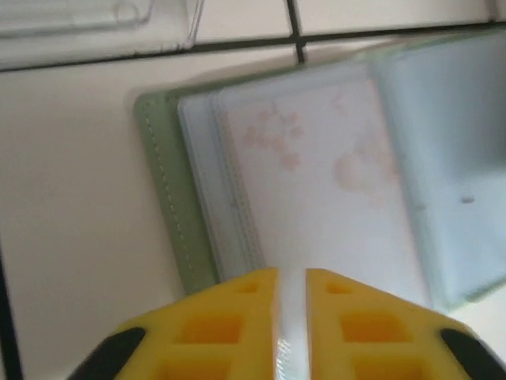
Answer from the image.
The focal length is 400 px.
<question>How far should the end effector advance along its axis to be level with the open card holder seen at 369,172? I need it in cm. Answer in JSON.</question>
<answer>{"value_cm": 5.0}</answer>
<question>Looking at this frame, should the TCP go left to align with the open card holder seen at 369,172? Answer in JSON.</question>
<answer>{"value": false}</answer>
